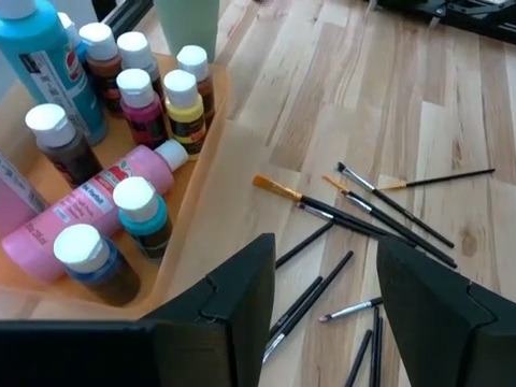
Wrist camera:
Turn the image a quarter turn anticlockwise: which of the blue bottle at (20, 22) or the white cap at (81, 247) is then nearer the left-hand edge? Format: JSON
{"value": "the blue bottle"}
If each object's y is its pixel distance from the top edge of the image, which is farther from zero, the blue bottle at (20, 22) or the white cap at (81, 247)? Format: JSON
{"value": "the white cap"}
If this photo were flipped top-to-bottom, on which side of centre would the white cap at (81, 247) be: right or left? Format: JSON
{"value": "left"}
